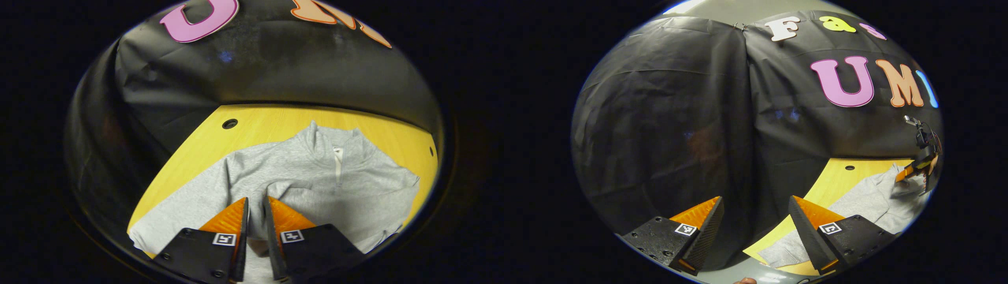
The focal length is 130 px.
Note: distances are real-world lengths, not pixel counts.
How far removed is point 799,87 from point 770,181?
71.3 cm

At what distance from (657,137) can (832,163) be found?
82.5 centimetres

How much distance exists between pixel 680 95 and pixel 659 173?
30.1 centimetres

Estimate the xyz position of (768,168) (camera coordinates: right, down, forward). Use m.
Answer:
(0.087, 0.188, 0.815)

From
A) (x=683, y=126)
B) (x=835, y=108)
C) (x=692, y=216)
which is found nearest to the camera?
(x=692, y=216)

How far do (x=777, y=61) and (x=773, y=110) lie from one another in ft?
1.25

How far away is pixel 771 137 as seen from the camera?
75.7 cm

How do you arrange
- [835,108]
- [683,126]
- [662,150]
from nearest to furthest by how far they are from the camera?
[662,150] < [683,126] < [835,108]

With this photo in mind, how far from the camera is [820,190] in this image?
1.424 ft

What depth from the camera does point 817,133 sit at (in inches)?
26.28

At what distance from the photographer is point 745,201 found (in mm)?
588

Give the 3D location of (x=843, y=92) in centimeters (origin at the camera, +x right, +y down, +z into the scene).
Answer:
(45.6, -30.6, 49.3)

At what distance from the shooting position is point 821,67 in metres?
0.51

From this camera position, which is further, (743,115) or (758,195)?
(758,195)

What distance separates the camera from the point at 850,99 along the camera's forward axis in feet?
1.56

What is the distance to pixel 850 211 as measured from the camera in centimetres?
25.4

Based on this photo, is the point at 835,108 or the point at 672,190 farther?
the point at 835,108

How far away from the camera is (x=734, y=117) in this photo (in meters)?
0.56

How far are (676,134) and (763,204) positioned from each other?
2.366 ft

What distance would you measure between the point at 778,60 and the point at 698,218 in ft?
2.92

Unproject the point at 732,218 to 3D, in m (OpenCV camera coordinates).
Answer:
(-0.111, 0.399, 0.491)

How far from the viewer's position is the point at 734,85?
56.7 cm
